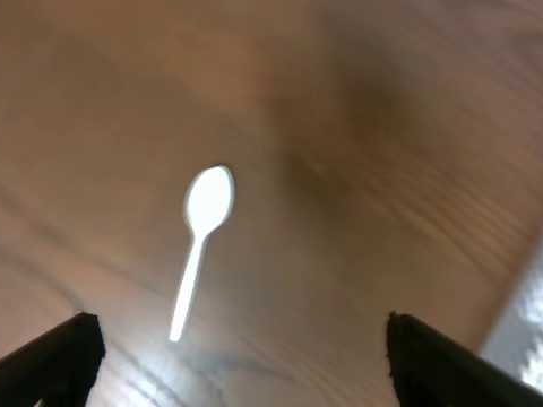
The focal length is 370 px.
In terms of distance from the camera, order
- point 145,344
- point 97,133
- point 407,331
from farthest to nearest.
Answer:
point 97,133
point 145,344
point 407,331

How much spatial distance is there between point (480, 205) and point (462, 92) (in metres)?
0.122

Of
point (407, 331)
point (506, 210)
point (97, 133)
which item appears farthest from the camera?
point (506, 210)

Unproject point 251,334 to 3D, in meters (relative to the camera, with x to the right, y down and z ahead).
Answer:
(-0.020, 0.124, 0.348)

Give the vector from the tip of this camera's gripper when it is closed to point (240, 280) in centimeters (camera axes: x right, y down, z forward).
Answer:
(-2.2, 4.1, 25.9)

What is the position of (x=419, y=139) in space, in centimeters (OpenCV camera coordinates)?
(15.2, -6.6, 39.4)

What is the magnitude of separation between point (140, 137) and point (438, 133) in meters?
0.308

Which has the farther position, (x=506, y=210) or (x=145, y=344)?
(x=506, y=210)

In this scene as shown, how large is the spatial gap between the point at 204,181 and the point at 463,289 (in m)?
0.274

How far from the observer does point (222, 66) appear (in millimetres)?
388

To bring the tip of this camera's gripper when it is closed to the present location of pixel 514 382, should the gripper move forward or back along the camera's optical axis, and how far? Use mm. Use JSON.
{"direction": "back", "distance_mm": 32}

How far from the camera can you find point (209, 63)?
1.270 ft

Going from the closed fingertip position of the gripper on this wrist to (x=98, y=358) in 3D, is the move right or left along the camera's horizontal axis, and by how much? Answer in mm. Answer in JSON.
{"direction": "left", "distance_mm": 36}

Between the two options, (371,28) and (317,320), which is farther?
(371,28)

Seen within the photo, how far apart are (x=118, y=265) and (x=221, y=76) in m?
0.221

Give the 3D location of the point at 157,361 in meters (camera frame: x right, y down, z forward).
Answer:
(-0.107, 0.148, 0.336)

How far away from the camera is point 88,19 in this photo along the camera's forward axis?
383mm

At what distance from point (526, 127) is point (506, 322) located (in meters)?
0.203

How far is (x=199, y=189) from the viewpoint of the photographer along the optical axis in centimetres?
35.7

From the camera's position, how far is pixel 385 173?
38.5 cm

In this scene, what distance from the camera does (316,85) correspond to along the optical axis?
0.394 metres

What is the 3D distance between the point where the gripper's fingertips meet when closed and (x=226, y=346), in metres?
0.271

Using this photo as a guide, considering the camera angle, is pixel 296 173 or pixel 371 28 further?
pixel 371 28

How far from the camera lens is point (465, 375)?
66mm

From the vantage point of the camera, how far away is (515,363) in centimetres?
36.4

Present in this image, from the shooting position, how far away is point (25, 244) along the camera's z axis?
0.340m

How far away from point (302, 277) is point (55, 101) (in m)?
0.312
